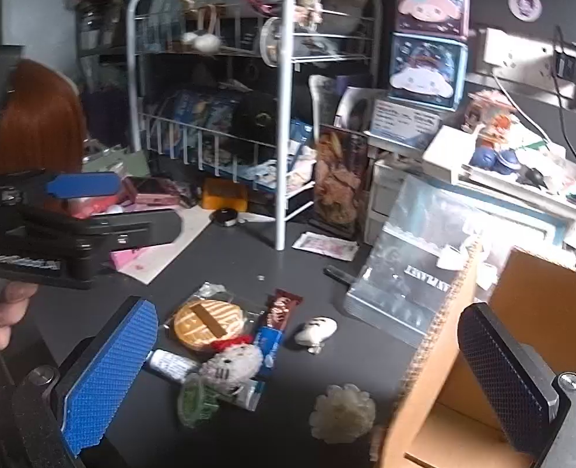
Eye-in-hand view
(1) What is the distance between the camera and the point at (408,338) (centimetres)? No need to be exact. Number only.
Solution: 36
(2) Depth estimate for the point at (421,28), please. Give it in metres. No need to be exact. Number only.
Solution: 0.36
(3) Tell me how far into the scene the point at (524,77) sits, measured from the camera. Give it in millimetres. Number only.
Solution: 425
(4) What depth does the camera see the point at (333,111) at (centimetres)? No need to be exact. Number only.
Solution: 52
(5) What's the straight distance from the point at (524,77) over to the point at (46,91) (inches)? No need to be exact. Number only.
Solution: 27
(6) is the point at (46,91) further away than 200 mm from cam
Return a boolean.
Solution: True
